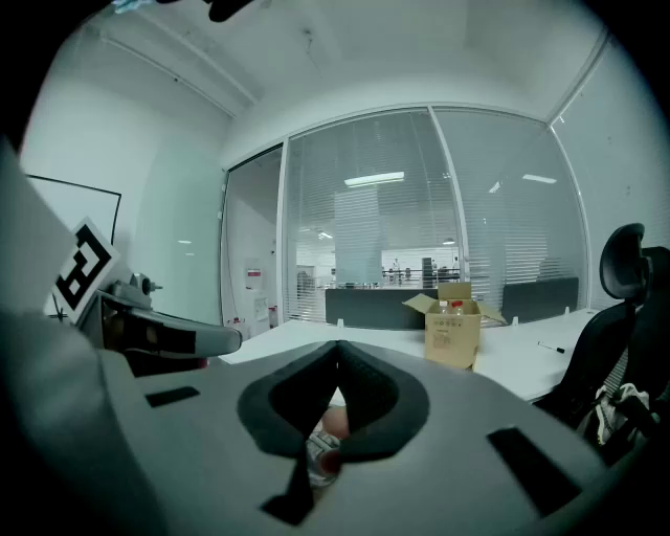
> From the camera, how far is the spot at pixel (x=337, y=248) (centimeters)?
About 109 cm from the camera.
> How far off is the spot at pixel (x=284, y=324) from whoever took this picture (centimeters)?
The depth is 103 cm.
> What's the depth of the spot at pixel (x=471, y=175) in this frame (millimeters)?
The camera is 759 mm from the spot at pixel (x=471, y=175).
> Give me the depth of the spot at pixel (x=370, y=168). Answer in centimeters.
101 cm, roughly.
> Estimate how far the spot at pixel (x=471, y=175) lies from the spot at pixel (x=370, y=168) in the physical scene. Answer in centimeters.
My estimate is 70 cm.
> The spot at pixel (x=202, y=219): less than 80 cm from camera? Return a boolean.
false
